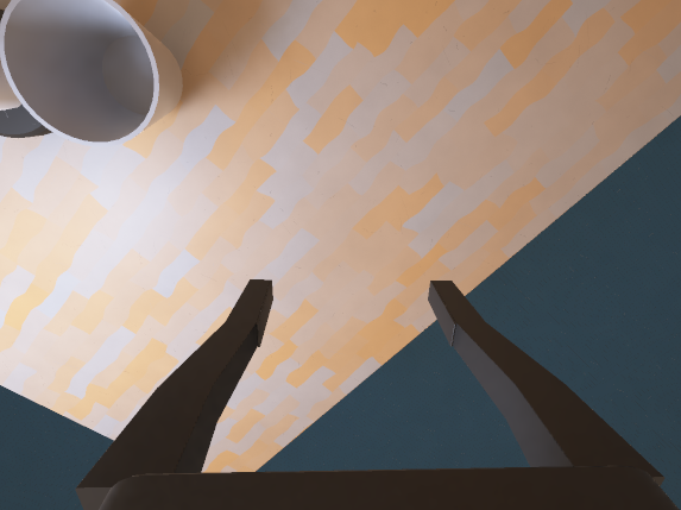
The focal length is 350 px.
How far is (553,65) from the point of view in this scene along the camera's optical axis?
28.4 cm

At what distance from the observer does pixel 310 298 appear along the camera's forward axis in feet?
1.20

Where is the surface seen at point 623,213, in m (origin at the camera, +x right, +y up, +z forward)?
(1.078, 0.159, 1.313)

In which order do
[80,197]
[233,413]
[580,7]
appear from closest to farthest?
1. [580,7]
2. [80,197]
3. [233,413]

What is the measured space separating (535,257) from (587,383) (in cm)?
78.5

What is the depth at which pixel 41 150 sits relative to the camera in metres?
0.29

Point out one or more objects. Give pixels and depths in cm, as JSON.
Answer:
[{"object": "cup", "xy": [86, 64], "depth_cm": 25.2}]

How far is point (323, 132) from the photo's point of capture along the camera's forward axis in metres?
0.30

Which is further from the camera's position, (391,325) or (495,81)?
(391,325)

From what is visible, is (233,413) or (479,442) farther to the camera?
(479,442)

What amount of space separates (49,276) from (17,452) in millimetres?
2040

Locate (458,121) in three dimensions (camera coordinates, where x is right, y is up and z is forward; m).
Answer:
(0.103, 0.117, 0.299)

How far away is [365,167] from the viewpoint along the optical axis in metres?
0.31

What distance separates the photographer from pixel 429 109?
29.4 cm

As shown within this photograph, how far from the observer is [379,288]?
366 mm

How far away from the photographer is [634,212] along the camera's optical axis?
4.309 feet

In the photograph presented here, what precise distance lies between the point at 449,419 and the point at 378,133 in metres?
1.76

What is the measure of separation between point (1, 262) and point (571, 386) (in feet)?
6.75
